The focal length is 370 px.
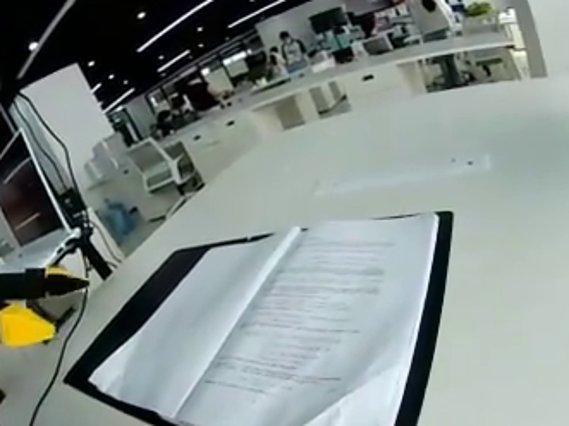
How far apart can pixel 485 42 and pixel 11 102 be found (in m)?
5.103

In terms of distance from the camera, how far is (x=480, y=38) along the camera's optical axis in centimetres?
233.8

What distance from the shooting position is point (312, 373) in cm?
26.0

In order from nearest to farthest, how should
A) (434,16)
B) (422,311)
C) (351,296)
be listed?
(422,311), (351,296), (434,16)

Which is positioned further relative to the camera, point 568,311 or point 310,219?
point 310,219

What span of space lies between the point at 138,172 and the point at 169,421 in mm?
3603

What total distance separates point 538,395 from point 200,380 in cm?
28.3

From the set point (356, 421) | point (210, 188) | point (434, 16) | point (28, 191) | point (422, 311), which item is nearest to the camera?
point (356, 421)

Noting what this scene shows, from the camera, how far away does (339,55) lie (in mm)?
5281

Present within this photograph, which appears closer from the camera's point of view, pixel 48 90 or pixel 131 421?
pixel 131 421

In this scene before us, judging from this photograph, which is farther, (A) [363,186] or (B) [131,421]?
(A) [363,186]

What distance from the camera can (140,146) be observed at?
10.961ft

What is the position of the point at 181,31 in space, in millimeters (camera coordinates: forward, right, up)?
(5224, -1597, 3017)

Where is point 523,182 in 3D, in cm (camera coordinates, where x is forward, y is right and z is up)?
(39.3, 30.3, 5.3)

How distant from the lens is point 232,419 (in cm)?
24.4

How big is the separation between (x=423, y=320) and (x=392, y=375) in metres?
0.065

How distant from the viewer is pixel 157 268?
0.632m

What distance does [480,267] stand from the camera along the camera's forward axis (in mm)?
300

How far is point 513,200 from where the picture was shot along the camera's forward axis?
0.371 m

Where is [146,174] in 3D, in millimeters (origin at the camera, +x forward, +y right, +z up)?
(3473, -1366, 429)

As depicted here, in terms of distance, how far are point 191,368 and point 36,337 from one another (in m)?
0.160

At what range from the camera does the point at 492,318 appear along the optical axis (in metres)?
0.244

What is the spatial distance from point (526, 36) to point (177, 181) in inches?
129.59
